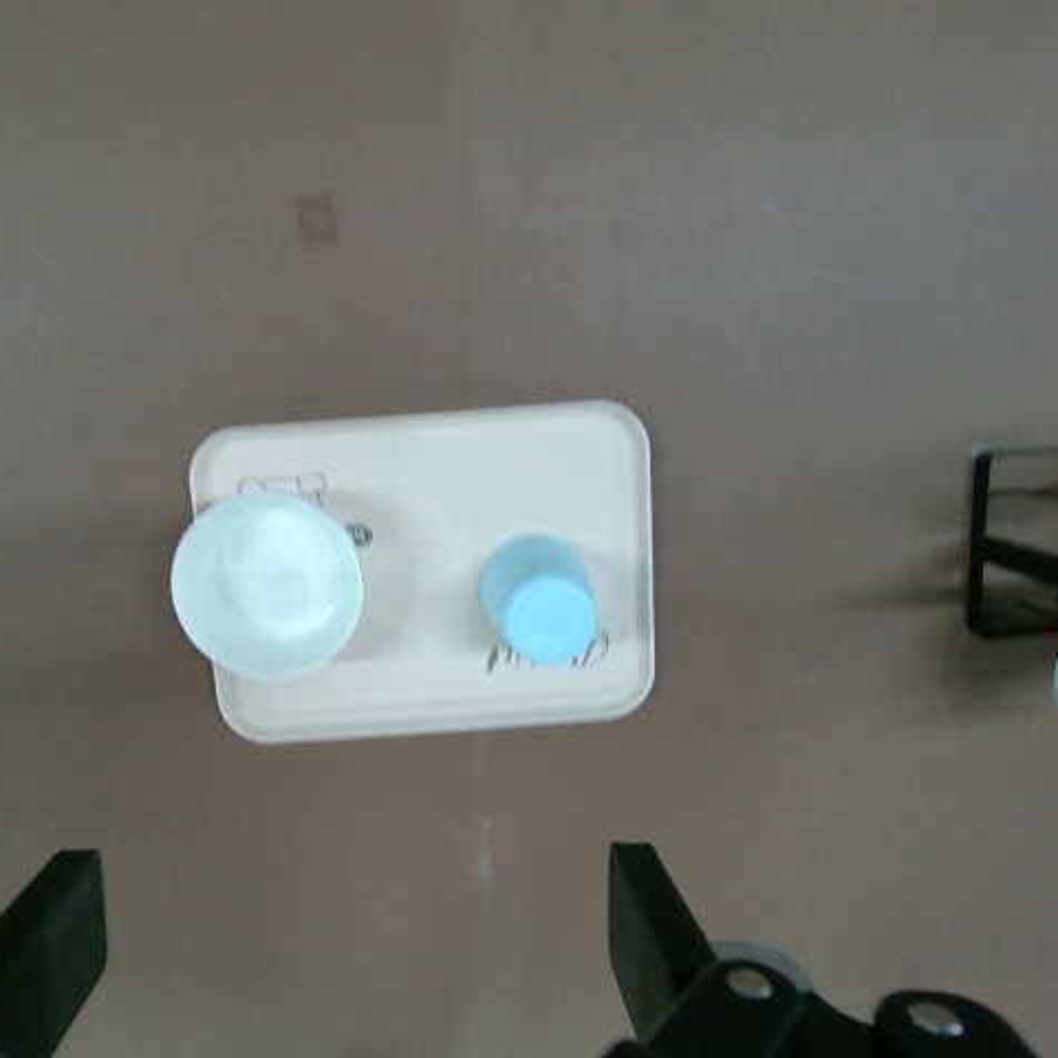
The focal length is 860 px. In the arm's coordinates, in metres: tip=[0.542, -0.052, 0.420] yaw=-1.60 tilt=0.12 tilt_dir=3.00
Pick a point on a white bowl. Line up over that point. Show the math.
White bowl: pixel (267, 578)
Going straight down, the gripper lands at: (407, 503)
Offset right in the picture ≈ -0.094 m
Offset up in the picture ≈ -0.046 m
Picture right, in the arm's axes = (cos(yaw), sin(yaw)) = (cos(-1.60), sin(-1.60)) = (-0.029, -1.000)
Picture up, in the arm's axes = (-sin(yaw), cos(yaw)) = (1.000, -0.029)
Move = offset right · picture right + offset up · picture up = -0.094 · (-0.029, -1.000) + (-0.046) · (1.000, -0.029) = (-0.043, 0.095) m
Target = tip + move = (0.542, -0.052) + (-0.043, 0.095) = (0.499, 0.043) m
Distance to move = √((-0.043)² + 0.095²) = 0.104 m
Lined up before the move (within 0.02 m)? 0.104 ≥ 0.02, so no
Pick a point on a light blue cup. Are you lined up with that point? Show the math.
Light blue cup: pixel (536, 596)
Going straight down, the gripper lands at: (407, 503)
Offset right in the picture ≈ 0.076 m
Offset up in the picture ≈ -0.042 m
Picture right, in the arm's axes = (cos(yaw), sin(yaw)) = (cos(-1.60), sin(-1.60)) = (-0.029, -1.000)
Picture up, in the arm's axes = (-sin(yaw), cos(yaw)) = (1.000, -0.029)
Move = offset right · picture right + offset up · picture up = 0.076 · (-0.029, -1.000) + (-0.042) · (1.000, -0.029) = (-0.044, -0.075) m
Target = tip + move = (0.542, -0.052) + (-0.044, -0.075) = (0.498, -0.127) m
Distance to move = √((-0.044)² + (-0.075)²) = 0.087 m
Lined up (within 0.02 m)? 0.087 ≥ 0.02, so no
